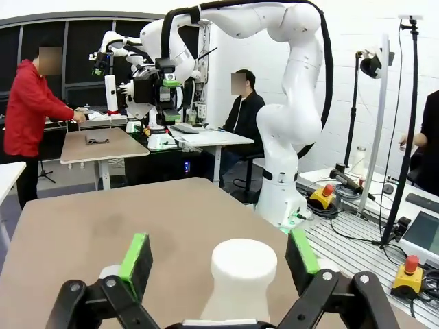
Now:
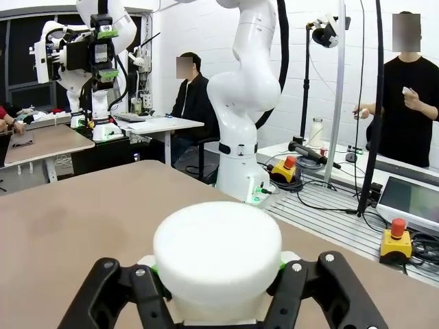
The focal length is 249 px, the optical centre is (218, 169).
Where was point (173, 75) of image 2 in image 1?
[228, 90]
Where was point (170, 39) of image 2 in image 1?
[226, 52]
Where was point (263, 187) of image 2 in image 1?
[299, 212]
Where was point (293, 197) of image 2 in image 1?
[327, 223]
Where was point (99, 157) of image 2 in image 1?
[152, 164]
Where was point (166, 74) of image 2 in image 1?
[221, 87]
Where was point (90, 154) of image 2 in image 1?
[143, 160]
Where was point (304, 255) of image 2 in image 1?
hidden
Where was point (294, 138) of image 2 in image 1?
[337, 165]
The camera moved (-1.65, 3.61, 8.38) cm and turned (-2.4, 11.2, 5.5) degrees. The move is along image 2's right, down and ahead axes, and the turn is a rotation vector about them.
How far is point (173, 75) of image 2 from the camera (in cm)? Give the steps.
Match in image 1: (228, 90)
Lens distortion: too large to triangulate
Depth by eye ≈ 410.9 cm
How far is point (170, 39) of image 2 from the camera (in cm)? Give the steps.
Match in image 1: (226, 52)
Lens distortion: too large to triangulate
Depth by eye ≈ 394.8 cm
